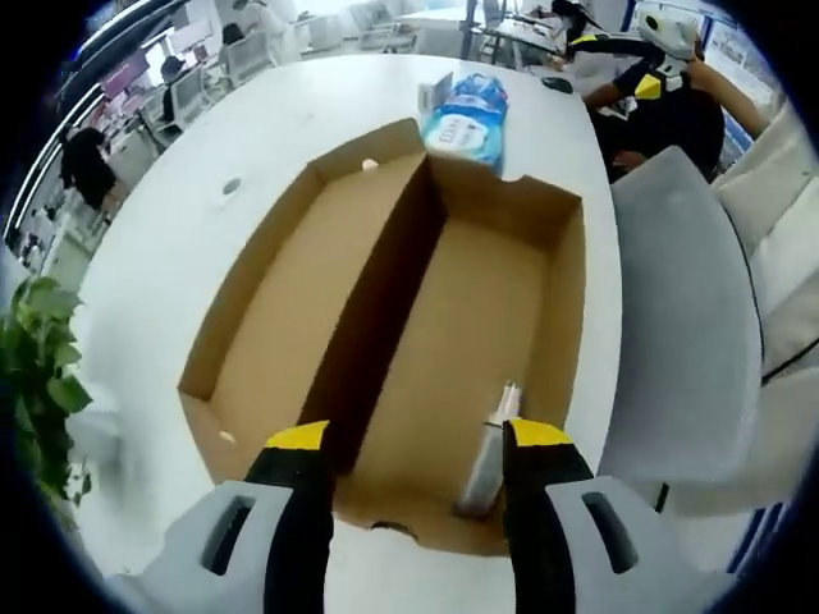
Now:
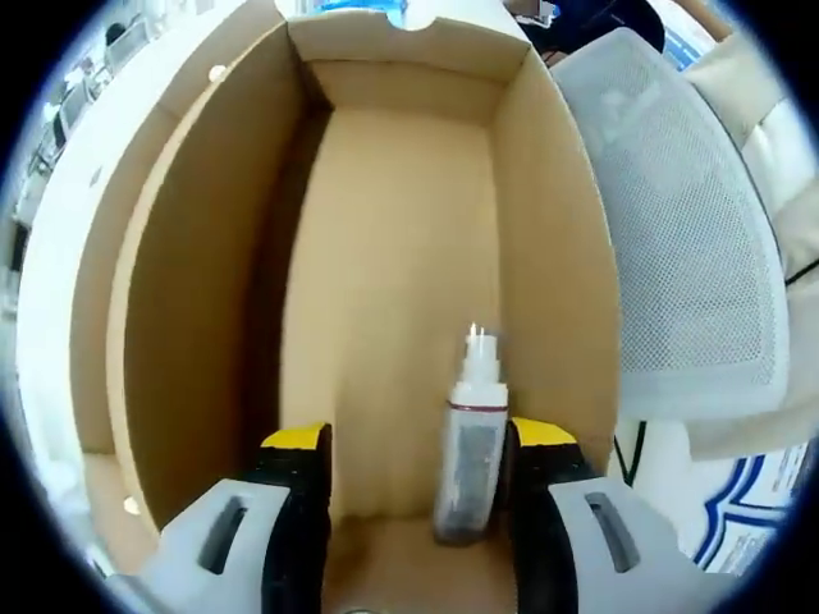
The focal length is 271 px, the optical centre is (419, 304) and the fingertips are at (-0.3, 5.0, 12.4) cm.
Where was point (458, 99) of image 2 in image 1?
[531, 229]
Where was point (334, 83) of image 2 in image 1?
[451, 199]
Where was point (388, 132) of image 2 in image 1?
[482, 243]
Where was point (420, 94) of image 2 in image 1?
[506, 220]
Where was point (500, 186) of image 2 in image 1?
[545, 297]
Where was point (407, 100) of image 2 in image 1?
[498, 222]
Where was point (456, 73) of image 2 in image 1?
[531, 211]
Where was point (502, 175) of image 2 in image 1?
[547, 290]
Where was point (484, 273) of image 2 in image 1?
[521, 350]
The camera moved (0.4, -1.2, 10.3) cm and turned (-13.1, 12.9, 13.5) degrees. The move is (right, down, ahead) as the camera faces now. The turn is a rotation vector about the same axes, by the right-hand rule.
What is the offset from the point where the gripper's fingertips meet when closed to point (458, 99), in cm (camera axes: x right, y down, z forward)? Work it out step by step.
Match in image 1: (531, 229)
Lens distortion: too large to triangulate
Depth ≈ 15.5 cm
Right of the camera ≈ 2.9 cm
Down from the camera ≈ -15.1 cm
Offset = (right, down, depth) - fingertips = (2.9, -15.1, 15.5) - (-0.3, 5.0, 12.4) = (3.2, -20.1, 3.1) cm
Would the fingertips close on that exact spot? no
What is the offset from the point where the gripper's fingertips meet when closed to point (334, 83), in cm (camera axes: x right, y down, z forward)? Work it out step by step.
Match in image 1: (451, 199)
Lens distortion: too large to triangulate
Depth ≈ 13.6 cm
Right of the camera ≈ -6.0 cm
Down from the camera ≈ -15.6 cm
Offset = (right, down, depth) - fingertips = (-6.0, -15.6, 13.6) - (-0.3, 5.0, 12.4) = (-5.7, -20.6, 1.2) cm
Would the fingertips close on that exact spot? no
